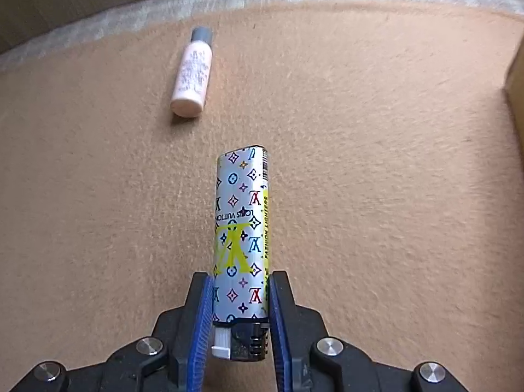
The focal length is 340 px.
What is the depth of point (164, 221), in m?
0.186
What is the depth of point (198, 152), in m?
0.197
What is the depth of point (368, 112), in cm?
17.5
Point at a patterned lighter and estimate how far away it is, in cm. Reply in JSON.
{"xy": [242, 237], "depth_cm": 11.2}
